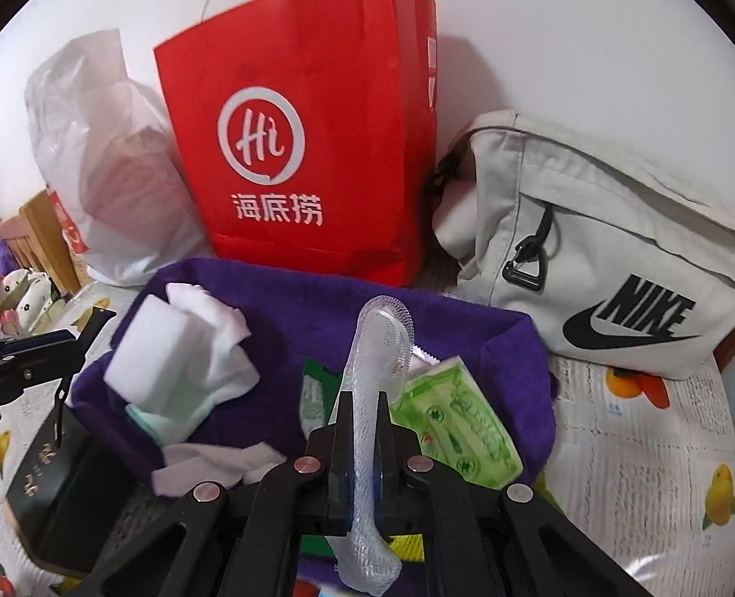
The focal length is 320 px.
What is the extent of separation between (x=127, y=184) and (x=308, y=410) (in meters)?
0.298

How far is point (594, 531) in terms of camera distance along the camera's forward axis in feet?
0.424

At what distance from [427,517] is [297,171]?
23.6cm

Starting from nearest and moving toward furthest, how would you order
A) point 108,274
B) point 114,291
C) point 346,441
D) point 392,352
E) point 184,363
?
1. point 346,441
2. point 392,352
3. point 184,363
4. point 108,274
5. point 114,291

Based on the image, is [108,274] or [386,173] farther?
[108,274]

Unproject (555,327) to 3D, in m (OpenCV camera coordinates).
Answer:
(0.145, 0.020, 0.218)

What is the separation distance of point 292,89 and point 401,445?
0.734ft

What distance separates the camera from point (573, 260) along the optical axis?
0.628 feet

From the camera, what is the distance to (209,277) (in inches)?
11.88

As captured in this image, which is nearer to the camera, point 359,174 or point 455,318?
point 359,174

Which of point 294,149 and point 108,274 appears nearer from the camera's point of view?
point 294,149

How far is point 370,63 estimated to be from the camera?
16.3 cm

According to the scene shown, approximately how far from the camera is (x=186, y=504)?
0.183ft

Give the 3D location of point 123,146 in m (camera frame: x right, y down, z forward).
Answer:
(-0.258, -0.169, 0.242)

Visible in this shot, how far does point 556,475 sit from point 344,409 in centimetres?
17.2

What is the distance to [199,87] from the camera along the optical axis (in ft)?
0.656

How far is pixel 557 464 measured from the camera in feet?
0.567

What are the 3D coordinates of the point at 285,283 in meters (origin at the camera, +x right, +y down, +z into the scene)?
(-0.073, -0.014, 0.279)

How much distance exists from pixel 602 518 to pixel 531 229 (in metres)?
0.214

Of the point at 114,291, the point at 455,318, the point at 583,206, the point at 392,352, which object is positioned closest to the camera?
the point at 392,352

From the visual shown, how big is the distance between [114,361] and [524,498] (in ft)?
0.860

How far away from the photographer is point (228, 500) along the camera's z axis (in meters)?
0.063

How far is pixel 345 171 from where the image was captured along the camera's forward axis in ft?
0.721
